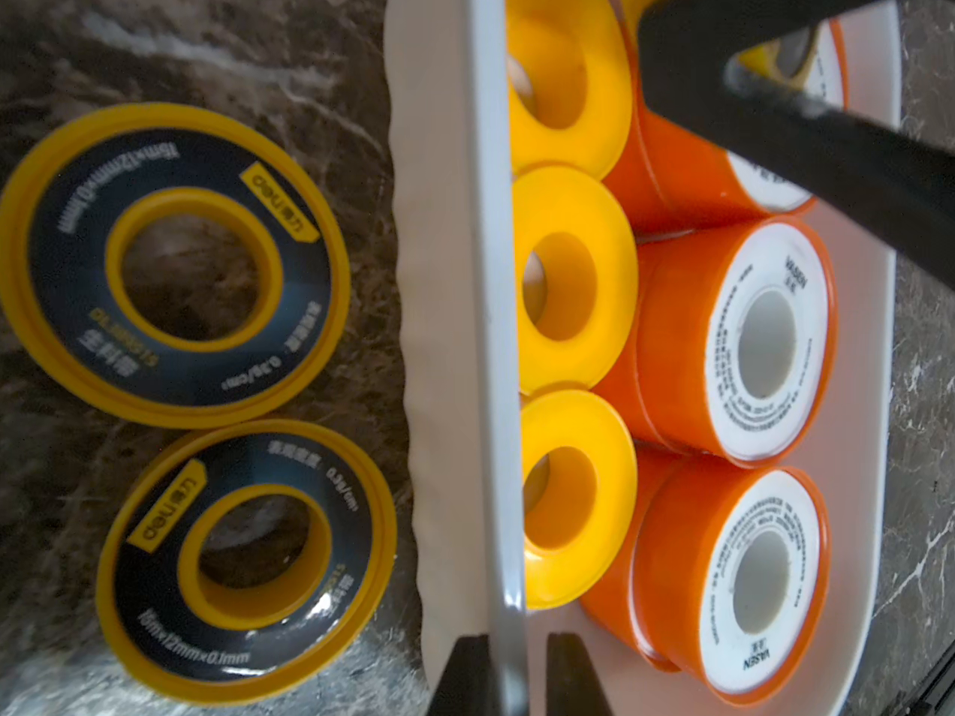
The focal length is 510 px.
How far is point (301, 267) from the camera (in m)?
0.11
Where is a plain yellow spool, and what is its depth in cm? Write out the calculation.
Pixel: (579, 490)
Edges: (577, 390), (583, 593)
Span in pixels = sqrt((583 - 577)^2 + (593 - 390)^2) = 203 px
Physical span ≈ 5.5 cm
Distance = focal length * physical span / span in pixels = 510 * 5.5 / 203 = 13.8 cm
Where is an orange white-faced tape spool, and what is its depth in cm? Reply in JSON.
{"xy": [730, 565], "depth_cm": 15.2}
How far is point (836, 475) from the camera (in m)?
0.18
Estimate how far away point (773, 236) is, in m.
0.15
